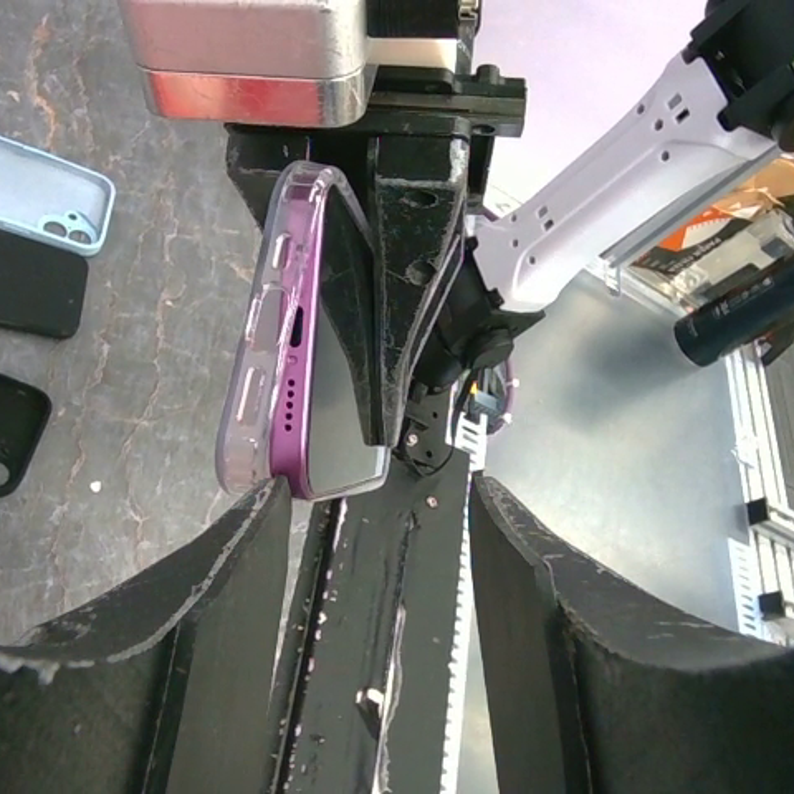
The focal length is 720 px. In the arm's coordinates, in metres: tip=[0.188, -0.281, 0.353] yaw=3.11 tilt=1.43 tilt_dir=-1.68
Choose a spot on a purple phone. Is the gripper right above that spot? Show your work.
Purple phone: pixel (290, 429)
Going straight down, the gripper lands at: (96, 694)
Gap right in the image ≈ -0.020 m, ignoring height (the point only appears right of the landing spot because of the viewpoint)
Gap up in the image ≈ 0.008 m
Image right, in the arm's axes = (cos(yaw), sin(yaw)) = (cos(3.11), sin(3.11)) = (-1.000, 0.032)
Image up, in the arm's axes = (-sin(yaw), cos(yaw)) = (-0.032, -1.000)
Move = gap right · image right + gap up · image up = -0.020 · (-1.000, 0.032) + 0.008 · (-0.032, -1.000) = (0.020, -0.009) m
Target = tip + move = (0.188, -0.281) + (0.020, -0.009) = (0.208, -0.290) m
Length of the move = √(0.020² + (-0.009)²) = 0.022 m
Lined up (within 0.02 m)? 0.022 ≥ 0.02, so no
